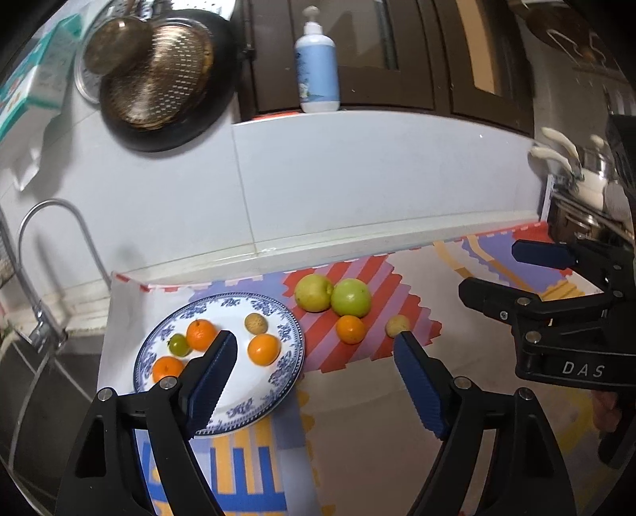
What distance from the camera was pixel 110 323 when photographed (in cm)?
24.1

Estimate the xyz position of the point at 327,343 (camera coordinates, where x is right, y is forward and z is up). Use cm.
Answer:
(1.4, 26.8, -8.3)

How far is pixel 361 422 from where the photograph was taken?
18.2 cm

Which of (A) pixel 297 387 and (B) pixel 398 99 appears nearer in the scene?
(A) pixel 297 387

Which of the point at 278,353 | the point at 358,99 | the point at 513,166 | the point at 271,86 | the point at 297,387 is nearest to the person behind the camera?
the point at 297,387

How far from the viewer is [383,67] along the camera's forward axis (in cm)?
31.6

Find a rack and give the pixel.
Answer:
(588, 187)

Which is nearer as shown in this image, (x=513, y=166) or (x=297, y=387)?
(x=297, y=387)

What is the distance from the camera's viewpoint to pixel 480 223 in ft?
1.370

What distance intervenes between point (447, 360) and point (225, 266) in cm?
33.7

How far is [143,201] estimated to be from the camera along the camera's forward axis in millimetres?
302

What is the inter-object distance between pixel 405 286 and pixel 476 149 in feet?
1.003

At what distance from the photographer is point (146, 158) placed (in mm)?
270

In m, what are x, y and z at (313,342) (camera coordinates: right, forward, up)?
(-0.001, 0.271, -0.083)

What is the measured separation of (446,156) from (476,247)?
0.186 m

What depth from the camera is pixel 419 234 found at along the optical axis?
1.323 ft

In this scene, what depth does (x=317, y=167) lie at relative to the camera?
0.333 m

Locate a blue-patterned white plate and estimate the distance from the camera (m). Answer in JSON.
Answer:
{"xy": [247, 385], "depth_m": 0.223}

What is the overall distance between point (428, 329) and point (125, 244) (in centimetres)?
48.3
